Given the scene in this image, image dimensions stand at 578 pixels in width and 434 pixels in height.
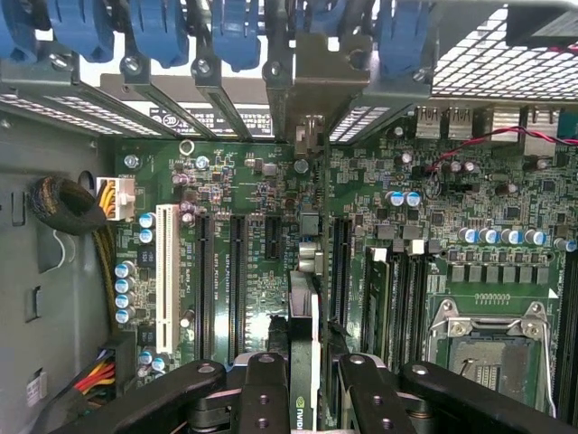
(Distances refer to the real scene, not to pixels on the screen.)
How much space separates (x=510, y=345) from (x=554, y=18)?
8.19 inches

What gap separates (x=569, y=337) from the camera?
0.22m

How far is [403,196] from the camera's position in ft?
0.69

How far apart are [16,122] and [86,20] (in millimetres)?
83

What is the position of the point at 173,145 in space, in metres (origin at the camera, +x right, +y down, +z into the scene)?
(-0.067, -0.045, 0.208)

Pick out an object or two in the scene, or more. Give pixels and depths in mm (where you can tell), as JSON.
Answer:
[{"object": "processor socket", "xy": [492, 353], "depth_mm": 218}, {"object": "motherboard", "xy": [262, 182], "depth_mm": 211}, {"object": "gpu", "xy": [305, 334]}]

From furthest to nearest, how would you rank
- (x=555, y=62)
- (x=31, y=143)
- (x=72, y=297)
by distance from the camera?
(x=72, y=297)
(x=31, y=143)
(x=555, y=62)

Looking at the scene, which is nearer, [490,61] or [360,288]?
[490,61]

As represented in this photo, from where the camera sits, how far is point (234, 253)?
0.21m

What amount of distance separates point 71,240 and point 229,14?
14.0cm

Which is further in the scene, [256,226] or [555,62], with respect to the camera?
[256,226]

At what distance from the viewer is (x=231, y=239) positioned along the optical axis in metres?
0.21

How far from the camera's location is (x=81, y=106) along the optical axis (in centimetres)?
12.9

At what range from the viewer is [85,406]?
0.17 m

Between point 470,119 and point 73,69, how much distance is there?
0.19 meters

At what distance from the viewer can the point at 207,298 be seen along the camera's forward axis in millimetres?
214

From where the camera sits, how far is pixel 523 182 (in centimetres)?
21.2

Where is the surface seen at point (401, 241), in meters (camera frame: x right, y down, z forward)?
(0.063, 0.012, 0.198)
